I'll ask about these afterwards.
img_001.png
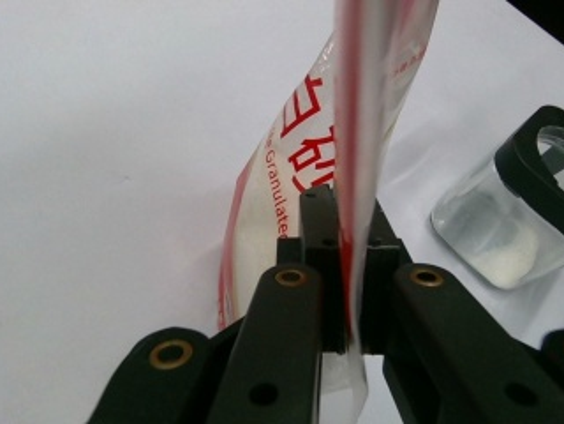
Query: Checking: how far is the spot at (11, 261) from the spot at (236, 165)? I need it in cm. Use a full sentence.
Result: A straight line from the spot at (11, 261) to the spot at (236, 165) would be 12.6 centimetres long.
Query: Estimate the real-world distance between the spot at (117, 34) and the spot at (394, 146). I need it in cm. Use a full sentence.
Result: The Euclidean distance from the spot at (117, 34) to the spot at (394, 146) measures 21.4 centimetres.
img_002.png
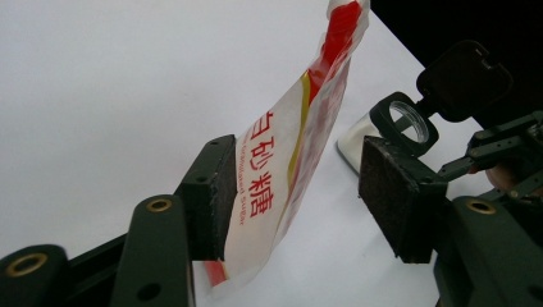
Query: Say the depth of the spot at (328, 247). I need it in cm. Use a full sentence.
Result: Measured from the camera, the spot at (328, 247) is 28.5 centimetres away.
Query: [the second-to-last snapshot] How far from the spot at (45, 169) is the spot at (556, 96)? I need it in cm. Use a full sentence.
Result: The distance from the spot at (556, 96) to the spot at (45, 169) is 45.7 centimetres.
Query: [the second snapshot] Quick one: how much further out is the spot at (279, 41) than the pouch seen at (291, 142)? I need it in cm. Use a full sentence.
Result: The camera's distance to the spot at (279, 41) is greater than its distance to the pouch seen at (291, 142) by 26.7 centimetres.
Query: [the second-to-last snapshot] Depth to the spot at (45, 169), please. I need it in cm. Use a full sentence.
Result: Seen from the camera, the spot at (45, 169) lies at a depth of 20.8 centimetres.
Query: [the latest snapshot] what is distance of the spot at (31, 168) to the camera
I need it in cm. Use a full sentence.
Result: The camera is separated from the spot at (31, 168) by 21.0 centimetres.
